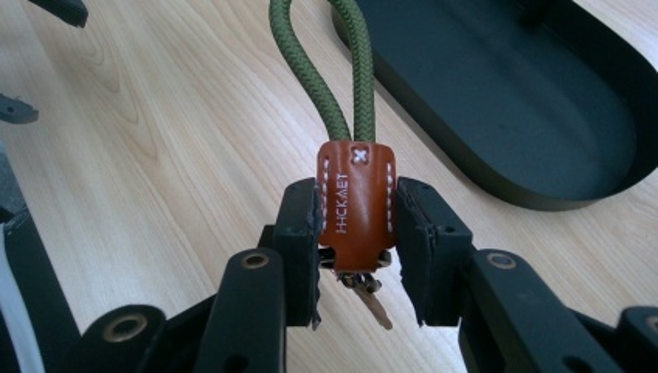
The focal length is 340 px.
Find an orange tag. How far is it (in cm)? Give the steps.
Pixel: (357, 179)
Opposite edges: (356, 142), (356, 271)
Apparent span = 271 - 142 = 129 px
Real span ≈ 3.7 cm
Depth = focal length * real span / apparent span = 340 * 3.7 / 129 = 9.8 cm
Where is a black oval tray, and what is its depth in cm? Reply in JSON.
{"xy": [526, 89], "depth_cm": 27.4}
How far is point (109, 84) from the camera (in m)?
0.29
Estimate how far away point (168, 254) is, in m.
0.24
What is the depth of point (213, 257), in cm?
23.9
